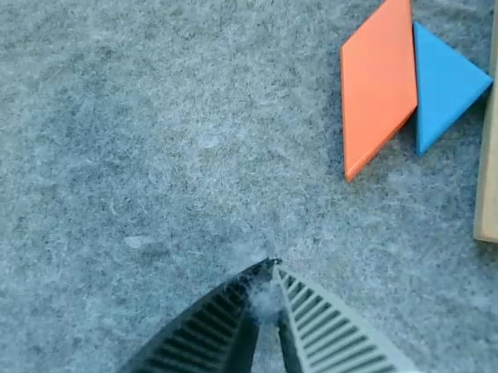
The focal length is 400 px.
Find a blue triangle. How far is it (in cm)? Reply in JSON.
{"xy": [444, 84], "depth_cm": 13.2}
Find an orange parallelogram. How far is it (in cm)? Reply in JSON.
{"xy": [378, 84], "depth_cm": 13.6}
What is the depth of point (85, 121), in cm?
16.4
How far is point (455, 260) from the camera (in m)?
0.131
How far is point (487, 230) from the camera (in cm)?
12.4
